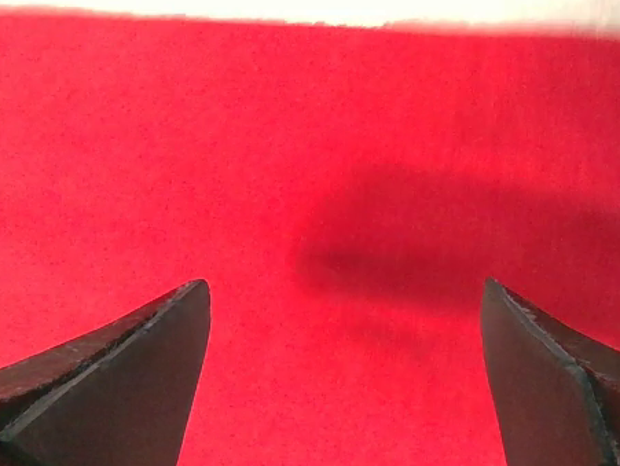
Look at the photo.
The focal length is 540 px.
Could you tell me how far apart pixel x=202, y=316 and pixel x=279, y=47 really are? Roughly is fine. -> Looks like 3 inches.
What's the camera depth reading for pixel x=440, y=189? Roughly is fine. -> Around 6 inches.
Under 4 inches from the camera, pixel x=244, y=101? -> No
